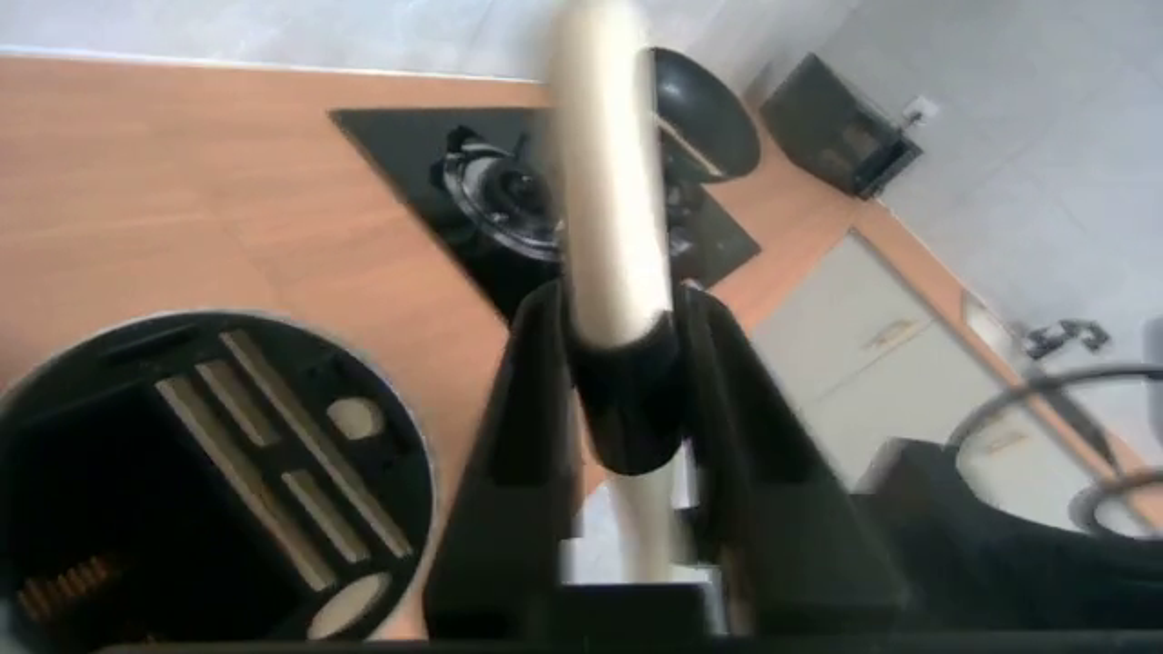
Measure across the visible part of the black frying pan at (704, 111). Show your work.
Actual size ≈ 15.4 cm
Opposite edges: (660, 118), (742, 106)
Size in the image = sqrt((742 - 660)^2 + (118 - 106)^2) = 83 px
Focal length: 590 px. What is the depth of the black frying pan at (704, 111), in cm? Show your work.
Distance = focal length * actual size / size in the image = 590 * 15.4 / 83 = 109.5 cm
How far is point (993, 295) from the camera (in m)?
1.803
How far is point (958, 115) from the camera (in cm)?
170.5
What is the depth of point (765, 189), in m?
1.359
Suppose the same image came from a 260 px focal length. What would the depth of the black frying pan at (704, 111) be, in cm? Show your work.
Distance = focal length * actual size / size in the image = 260 * 15.4 / 83 = 48.2 cm
